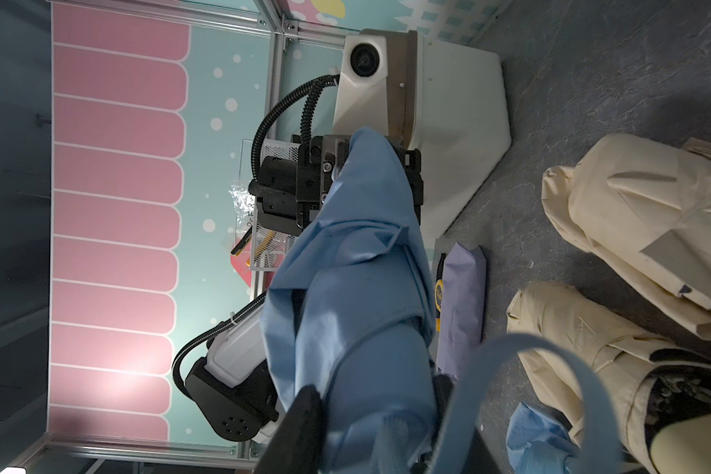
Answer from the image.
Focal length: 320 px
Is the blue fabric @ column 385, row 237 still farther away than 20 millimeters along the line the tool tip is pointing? yes
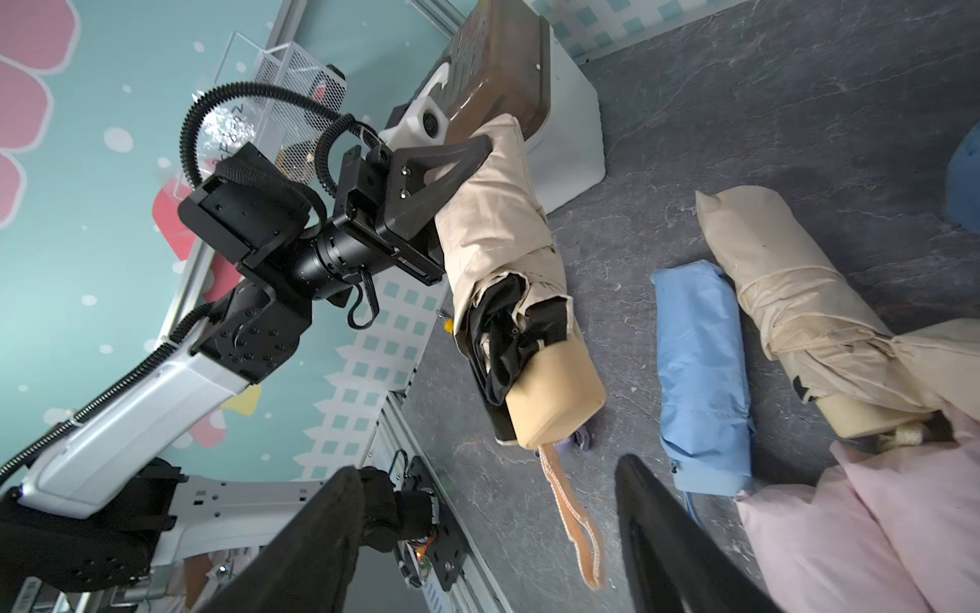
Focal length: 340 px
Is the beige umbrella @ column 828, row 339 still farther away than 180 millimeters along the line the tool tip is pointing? no
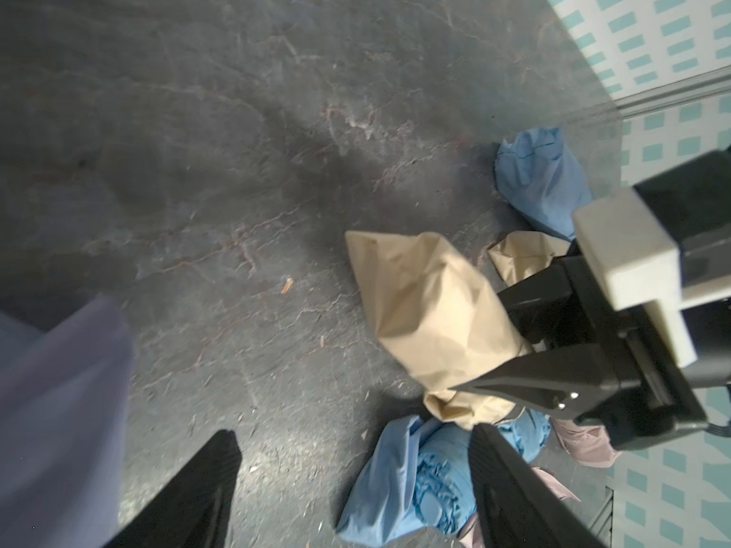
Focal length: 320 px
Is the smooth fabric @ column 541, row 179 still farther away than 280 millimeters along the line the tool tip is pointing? no
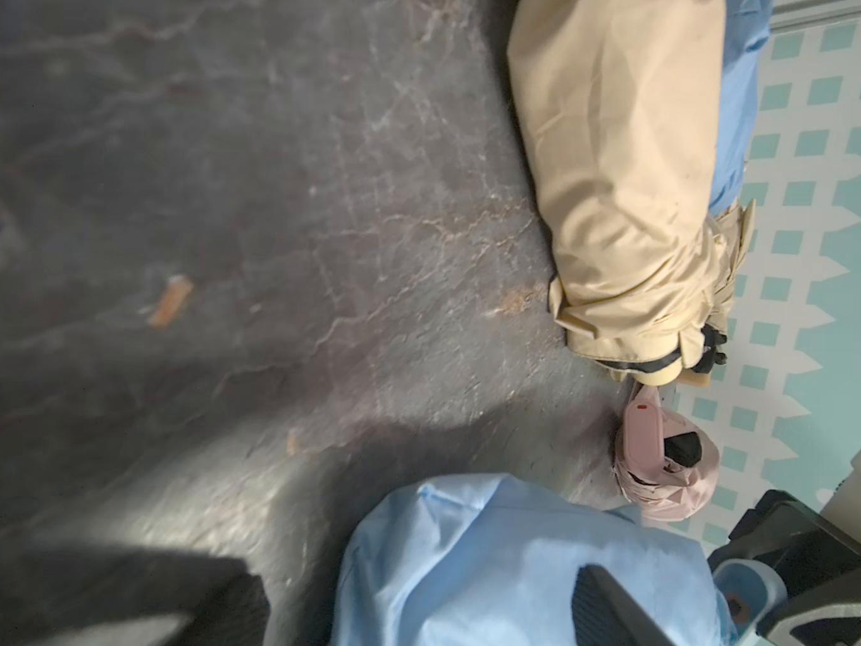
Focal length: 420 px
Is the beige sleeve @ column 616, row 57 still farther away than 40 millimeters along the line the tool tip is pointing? yes
